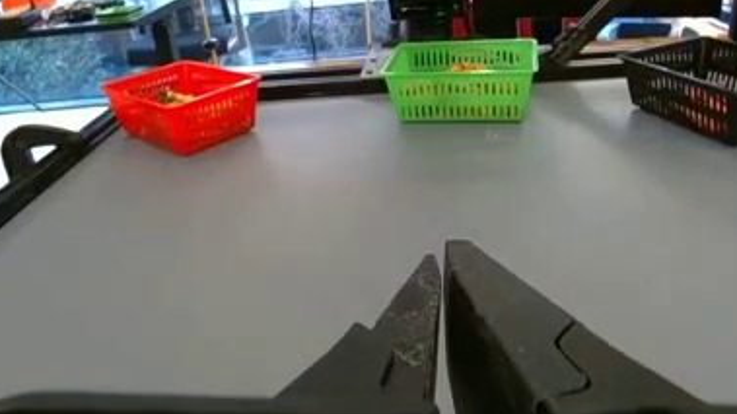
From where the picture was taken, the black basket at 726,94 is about 51 centimeters away.
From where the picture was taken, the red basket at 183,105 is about 60 centimeters away.
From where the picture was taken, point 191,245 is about 47 centimeters away.
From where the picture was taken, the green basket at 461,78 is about 61 centimeters away.
